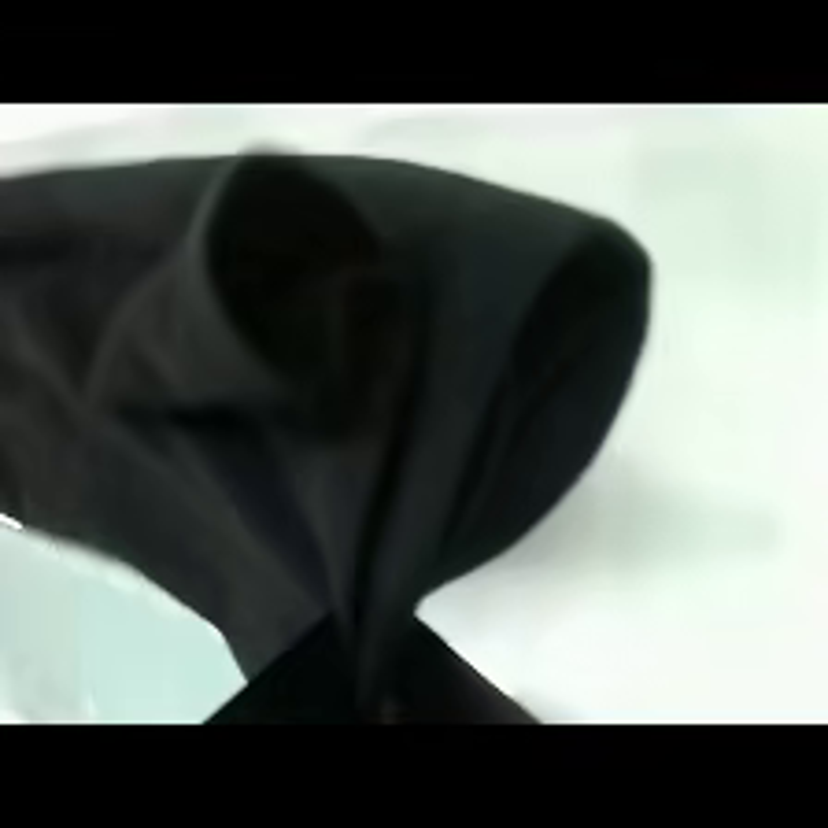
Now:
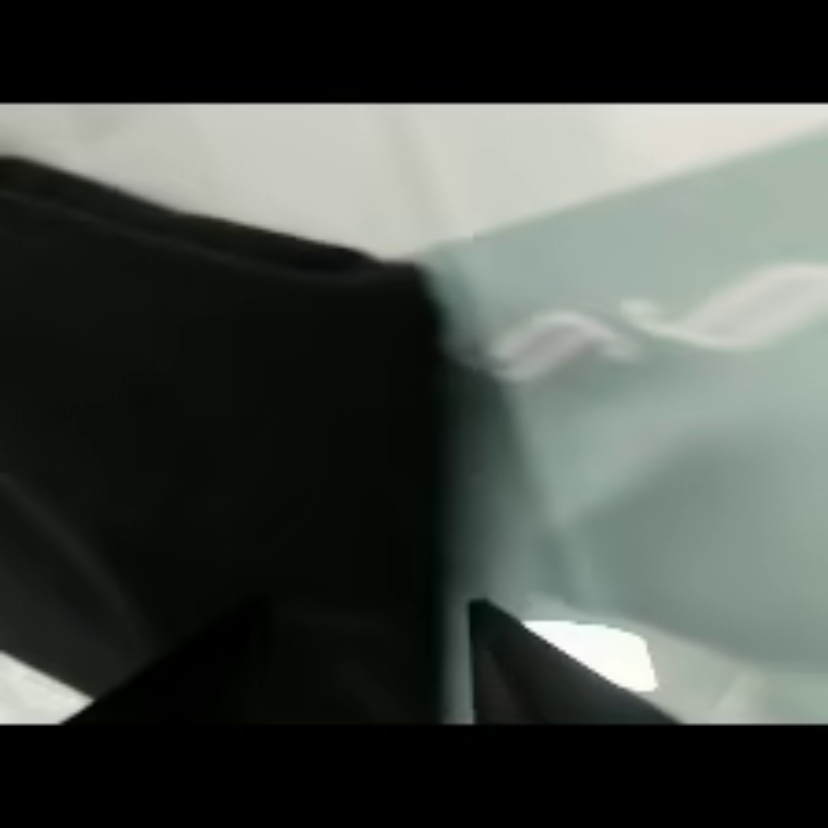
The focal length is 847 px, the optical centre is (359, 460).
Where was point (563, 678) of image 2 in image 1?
on the gripper
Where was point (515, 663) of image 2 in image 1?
on the gripper
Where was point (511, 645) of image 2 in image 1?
on the gripper
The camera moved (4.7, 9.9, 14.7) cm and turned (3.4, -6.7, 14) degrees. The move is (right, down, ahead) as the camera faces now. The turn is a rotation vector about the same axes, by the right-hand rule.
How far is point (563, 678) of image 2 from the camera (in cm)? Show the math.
Match in image 1: it moves with the camera, so can't triangulate
Estimated depth ~ 15.0 cm
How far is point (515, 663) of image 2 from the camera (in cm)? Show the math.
Match in image 1: it moves with the camera, so can't triangulate
Estimated depth ~ 16.0 cm
